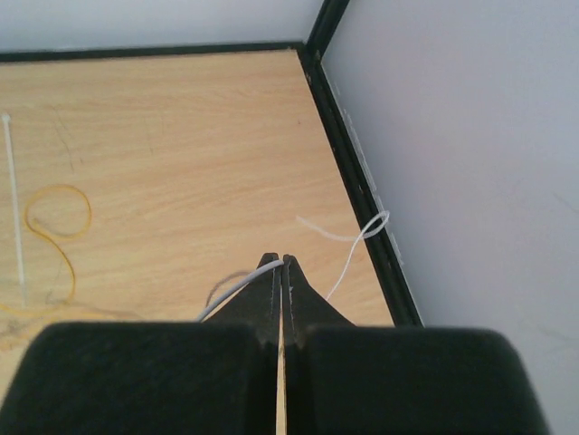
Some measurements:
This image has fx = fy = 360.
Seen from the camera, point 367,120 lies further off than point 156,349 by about 0.559 m.
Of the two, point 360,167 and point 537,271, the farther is point 360,167.
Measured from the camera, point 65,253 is 0.420 m away.
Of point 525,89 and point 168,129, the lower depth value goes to point 525,89.
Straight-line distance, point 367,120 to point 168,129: 0.316 m.
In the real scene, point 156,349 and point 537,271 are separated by 0.437 m, point to point.
